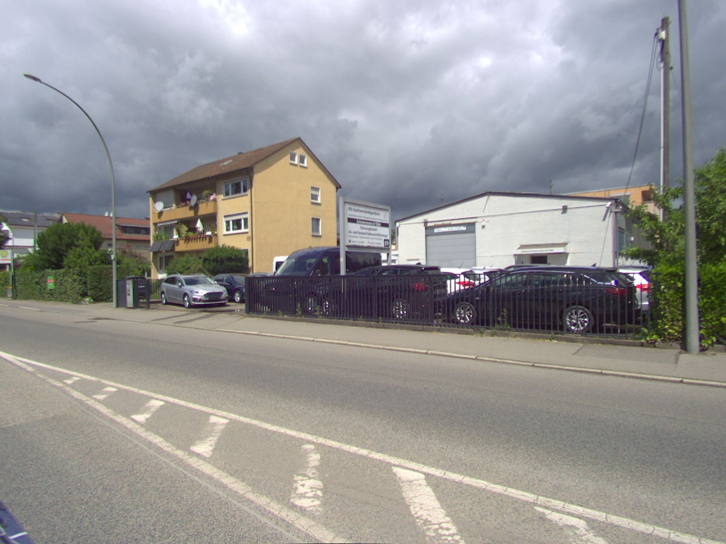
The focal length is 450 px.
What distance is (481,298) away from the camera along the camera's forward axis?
10.6 m

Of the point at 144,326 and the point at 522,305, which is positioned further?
the point at 144,326

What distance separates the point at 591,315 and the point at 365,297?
5.47m

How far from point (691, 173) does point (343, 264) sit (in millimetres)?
8471

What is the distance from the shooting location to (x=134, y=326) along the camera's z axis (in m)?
14.6

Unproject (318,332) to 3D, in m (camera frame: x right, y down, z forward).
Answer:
(-1.17, 1.54, 11.85)

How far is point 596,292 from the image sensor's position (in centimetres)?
959

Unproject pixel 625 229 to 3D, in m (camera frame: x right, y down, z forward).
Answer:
(16.96, -2.70, 30.20)

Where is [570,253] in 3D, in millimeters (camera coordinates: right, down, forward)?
(12799, -1123, 28772)

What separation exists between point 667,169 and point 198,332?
1212 cm

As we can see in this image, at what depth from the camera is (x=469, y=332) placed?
10.7 meters

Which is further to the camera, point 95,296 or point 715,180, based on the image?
point 95,296

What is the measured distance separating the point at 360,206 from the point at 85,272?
18.2 metres

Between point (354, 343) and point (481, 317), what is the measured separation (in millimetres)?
3552

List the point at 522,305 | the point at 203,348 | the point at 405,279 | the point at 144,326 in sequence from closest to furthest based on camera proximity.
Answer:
the point at 203,348
the point at 522,305
the point at 405,279
the point at 144,326

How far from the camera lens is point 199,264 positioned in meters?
35.1

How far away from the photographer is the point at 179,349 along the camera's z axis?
30.7 ft

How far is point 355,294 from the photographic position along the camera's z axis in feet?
41.7

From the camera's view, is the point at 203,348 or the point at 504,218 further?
the point at 504,218

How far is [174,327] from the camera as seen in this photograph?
14267 millimetres

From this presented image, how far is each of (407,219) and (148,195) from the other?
24.3 meters

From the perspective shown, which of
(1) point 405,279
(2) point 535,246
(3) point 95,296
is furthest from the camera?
(2) point 535,246

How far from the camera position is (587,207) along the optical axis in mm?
28228
